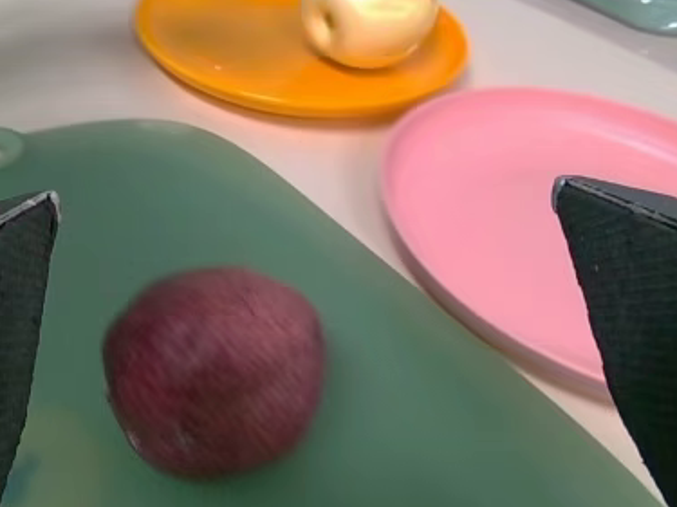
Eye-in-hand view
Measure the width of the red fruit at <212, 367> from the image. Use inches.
2.3 in.
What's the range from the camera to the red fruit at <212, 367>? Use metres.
0.178 m.
